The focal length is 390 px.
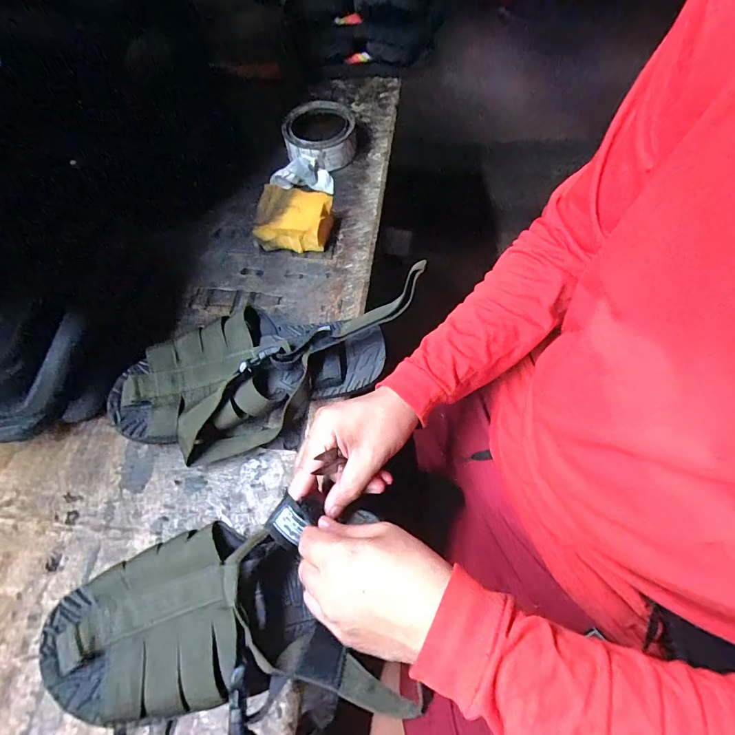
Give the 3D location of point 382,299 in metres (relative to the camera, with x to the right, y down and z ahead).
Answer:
(0.047, -0.215, 1.235)

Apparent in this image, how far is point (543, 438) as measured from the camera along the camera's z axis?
335 millimetres

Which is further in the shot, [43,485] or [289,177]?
[289,177]

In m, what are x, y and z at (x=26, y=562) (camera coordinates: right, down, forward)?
(-0.315, 0.180, 0.360)

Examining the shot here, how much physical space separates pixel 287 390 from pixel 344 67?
571 millimetres

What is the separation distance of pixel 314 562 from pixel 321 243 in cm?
38.0

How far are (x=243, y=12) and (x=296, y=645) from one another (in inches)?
31.29

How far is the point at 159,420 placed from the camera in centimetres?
37.9

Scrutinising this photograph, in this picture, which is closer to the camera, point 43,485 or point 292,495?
point 292,495

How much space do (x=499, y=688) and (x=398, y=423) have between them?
0.601ft

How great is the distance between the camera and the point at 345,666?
27.5cm

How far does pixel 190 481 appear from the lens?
39.2cm

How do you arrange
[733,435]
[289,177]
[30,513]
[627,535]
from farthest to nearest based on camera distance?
[289,177]
[30,513]
[627,535]
[733,435]

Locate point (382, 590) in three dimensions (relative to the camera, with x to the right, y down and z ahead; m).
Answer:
(0.010, 0.138, 0.240)

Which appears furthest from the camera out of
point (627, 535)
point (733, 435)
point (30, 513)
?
point (30, 513)

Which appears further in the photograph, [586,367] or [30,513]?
[30,513]

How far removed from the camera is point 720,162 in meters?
0.21

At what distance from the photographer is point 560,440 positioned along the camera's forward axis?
0.31 m

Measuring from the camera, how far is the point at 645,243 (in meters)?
0.26

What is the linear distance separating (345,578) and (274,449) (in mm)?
184

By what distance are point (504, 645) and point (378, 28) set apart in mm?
765

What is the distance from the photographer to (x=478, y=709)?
213mm

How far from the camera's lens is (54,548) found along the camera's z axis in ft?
1.20
